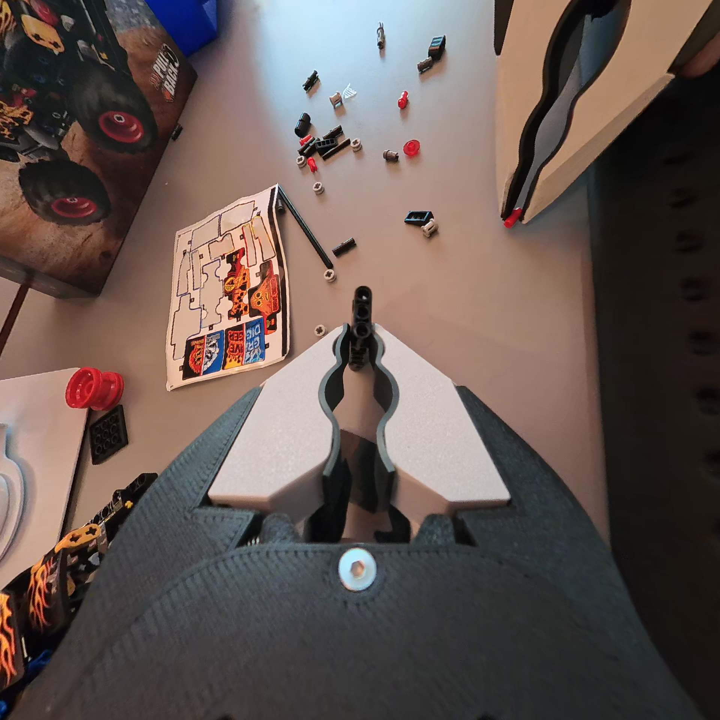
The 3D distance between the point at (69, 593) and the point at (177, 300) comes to 0.186 m.
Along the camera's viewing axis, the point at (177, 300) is 0.240 m out.
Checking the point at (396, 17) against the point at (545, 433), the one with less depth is the point at (545, 433).
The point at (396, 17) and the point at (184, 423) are 0.355 m apart.
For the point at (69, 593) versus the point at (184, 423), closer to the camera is the point at (69, 593).
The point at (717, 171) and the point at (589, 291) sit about 0.060 m from each other.
